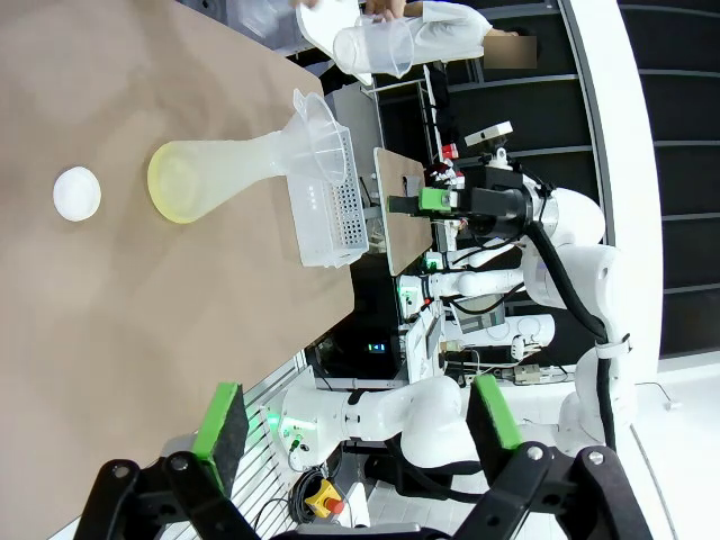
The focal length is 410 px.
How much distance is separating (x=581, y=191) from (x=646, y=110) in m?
1.293

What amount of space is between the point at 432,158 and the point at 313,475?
3750 millimetres

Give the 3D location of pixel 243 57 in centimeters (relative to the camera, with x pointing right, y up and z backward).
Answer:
(-20.0, 38.3, -61.8)

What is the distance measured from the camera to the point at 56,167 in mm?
305

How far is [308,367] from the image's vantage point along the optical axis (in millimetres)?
1016

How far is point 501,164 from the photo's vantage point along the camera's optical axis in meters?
0.496

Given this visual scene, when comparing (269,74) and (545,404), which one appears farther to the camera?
(545,404)

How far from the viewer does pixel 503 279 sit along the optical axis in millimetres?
1920

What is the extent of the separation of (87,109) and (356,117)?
3957mm

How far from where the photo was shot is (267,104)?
27.19 inches

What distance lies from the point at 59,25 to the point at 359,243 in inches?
29.30

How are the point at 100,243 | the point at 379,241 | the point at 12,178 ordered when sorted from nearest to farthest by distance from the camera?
the point at 12,178, the point at 100,243, the point at 379,241

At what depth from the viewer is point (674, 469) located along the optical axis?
2.371 m

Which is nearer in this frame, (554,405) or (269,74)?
(269,74)

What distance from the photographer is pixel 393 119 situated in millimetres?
4641

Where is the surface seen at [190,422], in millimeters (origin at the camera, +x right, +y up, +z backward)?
(-209, -179, -456)

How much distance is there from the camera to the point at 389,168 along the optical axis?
1.941 m

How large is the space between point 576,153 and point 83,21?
4800 millimetres

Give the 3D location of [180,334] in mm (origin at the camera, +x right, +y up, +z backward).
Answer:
(-217, -68, -461)

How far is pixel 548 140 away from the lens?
4131 mm

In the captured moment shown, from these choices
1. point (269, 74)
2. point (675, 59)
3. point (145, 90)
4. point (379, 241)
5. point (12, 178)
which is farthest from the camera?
point (675, 59)

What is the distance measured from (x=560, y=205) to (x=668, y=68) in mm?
4865

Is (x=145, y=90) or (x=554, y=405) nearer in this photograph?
(x=145, y=90)
